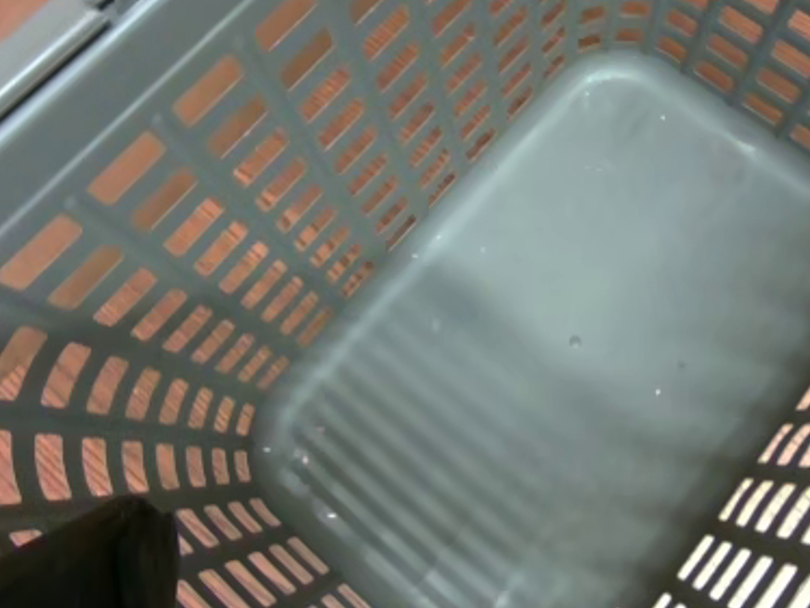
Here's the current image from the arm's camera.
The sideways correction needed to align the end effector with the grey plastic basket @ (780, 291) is 16.7 centimeters to the right.
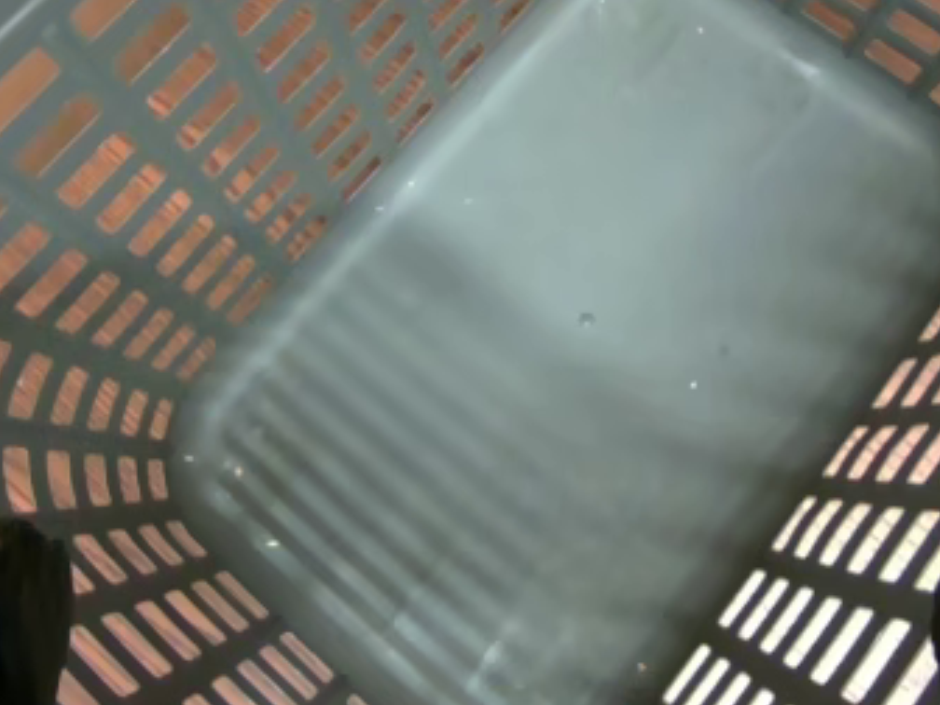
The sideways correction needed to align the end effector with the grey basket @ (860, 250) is 15.6 centimeters to the right.
